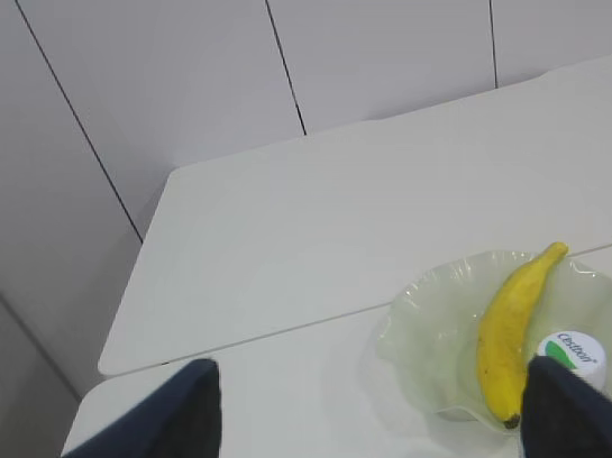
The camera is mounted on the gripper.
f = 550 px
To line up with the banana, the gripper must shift right.
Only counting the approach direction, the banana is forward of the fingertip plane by 0.33 m.
